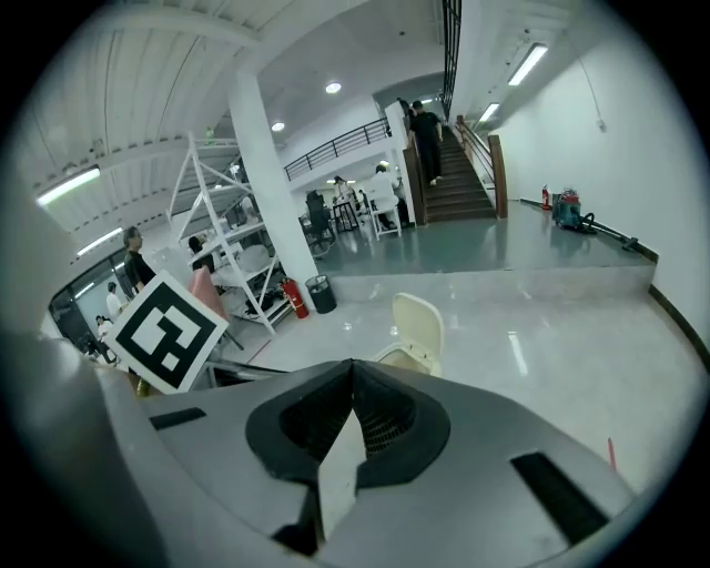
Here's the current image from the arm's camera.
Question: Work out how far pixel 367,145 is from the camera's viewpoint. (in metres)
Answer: Approximately 5.384m.

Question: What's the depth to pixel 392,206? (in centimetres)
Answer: Approximately 230.5cm.

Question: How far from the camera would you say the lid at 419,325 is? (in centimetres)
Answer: Approximately 47.8cm.

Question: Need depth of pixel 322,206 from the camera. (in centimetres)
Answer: Approximately 312.5cm.

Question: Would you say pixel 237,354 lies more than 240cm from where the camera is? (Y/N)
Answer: N.

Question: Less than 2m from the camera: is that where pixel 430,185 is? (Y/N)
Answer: N.

